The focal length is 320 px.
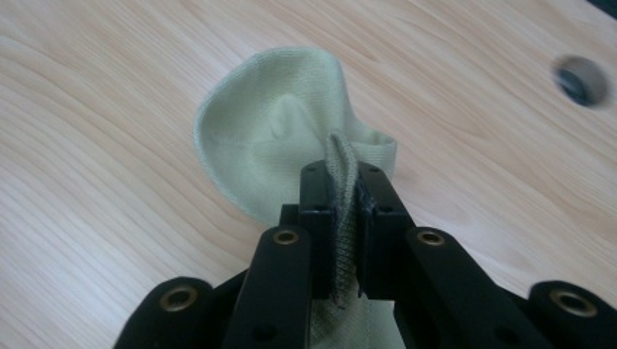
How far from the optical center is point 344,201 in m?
0.092

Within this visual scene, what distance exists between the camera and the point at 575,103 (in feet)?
0.856

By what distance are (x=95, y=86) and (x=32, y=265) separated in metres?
0.113

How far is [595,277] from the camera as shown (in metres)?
0.213

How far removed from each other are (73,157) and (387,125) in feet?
0.669

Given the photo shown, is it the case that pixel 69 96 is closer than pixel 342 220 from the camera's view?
No

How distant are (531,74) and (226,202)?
268 mm

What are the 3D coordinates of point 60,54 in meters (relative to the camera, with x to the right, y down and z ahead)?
(-0.166, -0.080, 0.210)

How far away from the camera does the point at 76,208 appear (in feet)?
0.598

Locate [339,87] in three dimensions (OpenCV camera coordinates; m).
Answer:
(0.012, -0.034, 0.123)

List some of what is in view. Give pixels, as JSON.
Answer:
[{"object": "pale green sock", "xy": [277, 137]}]

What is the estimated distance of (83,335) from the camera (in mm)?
164

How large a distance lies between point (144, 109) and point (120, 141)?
26mm

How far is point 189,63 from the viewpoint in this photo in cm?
22.0

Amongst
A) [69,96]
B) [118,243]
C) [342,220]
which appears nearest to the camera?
[342,220]

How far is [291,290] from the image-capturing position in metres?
0.058

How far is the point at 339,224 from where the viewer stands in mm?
90

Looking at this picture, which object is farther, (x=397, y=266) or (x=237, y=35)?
(x=237, y=35)
